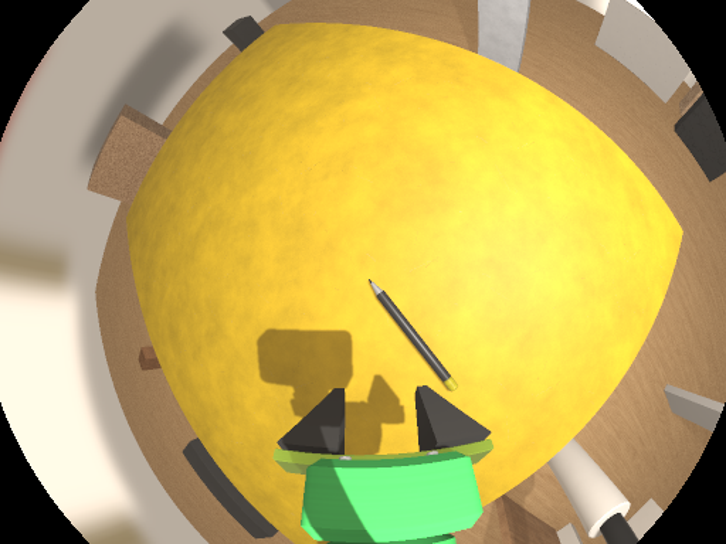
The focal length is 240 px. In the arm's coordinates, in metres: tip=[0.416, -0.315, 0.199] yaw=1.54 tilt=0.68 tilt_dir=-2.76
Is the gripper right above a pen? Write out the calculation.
Pen: at (414, 337)
Where the gripper would land, going straight down: (407, 350)
Gap right in the image ≈ 0.009 m
Gap up in the image ≈ 0.016 m
Image right, in the arm's axes = (cos(yaw), sin(yaw)) = (cos(1.54), sin(1.54)) = (0.031, 1.000)
Image up, in the arm's axes = (-sin(yaw), cos(yaw)) = (-1.000, 0.031)
Move = gap right × image right + gap up × image up = 0.009 × (0.031, 1.000) + 0.016 × (-1.000, 0.031) = (-0.016, 0.009) m
Goal = tip + move = (0.416, -0.315) + (-0.016, 0.009) = (0.400, -0.306) m
Distance to move = √((-0.016)² + 0.009²) = 0.018 m
Lined up (within 0.02 m)? 0.018 < 0.02, so yes
